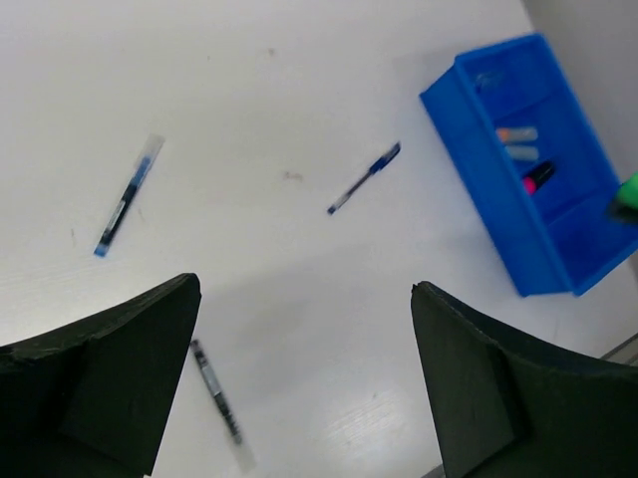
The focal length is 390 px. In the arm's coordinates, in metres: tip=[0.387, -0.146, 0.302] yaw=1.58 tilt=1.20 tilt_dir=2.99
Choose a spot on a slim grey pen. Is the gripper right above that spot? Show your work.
Slim grey pen: at (204, 367)
Where the gripper would land: (207, 328)
Offset right in the image ~ 0.001 m
Offset up in the image ~ -0.038 m
Image right, in the arm's axes = (cos(yaw), sin(yaw)) = (cos(1.58), sin(1.58)) = (-0.009, 1.000)
Image up, in the arm's axes = (-sin(yaw), cos(yaw)) = (-1.000, -0.009)
Move = offset right * image right + offset up * image up = 0.001 * (-0.009, 1.000) + (-0.038) * (-1.000, -0.009) = (0.038, 0.001) m
Target = tip + move = (0.387, -0.146) + (0.038, 0.001) = (0.425, -0.145) m
Length of the move = sqrt(0.038**2 + 0.001**2) = 0.038 m
Lined up (within 0.02 m)? 0.038 >= 0.02, so no
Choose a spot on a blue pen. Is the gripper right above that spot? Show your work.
Blue pen: at (150, 153)
Where the gripper would land: (207, 328)
Offset right in the image ~ -0.077 m
Offset up in the image ~ 0.179 m
Image right, in the arm's axes = (cos(yaw), sin(yaw)) = (cos(1.58), sin(1.58)) = (-0.009, 1.000)
Image up, in the arm's axes = (-sin(yaw), cos(yaw)) = (-1.000, -0.009)
Move = offset right * image right + offset up * image up = -0.077 * (-0.009, 1.000) + 0.179 * (-1.000, -0.009) = (-0.178, -0.079) m
Target = tip + move = (0.387, -0.146) + (-0.178, -0.079) = (0.209, -0.225) m
Length of the move = sqrt((-0.178)**2 + (-0.079)**2) = 0.195 m
Lined up (within 0.02 m)? 0.195 >= 0.02, so no
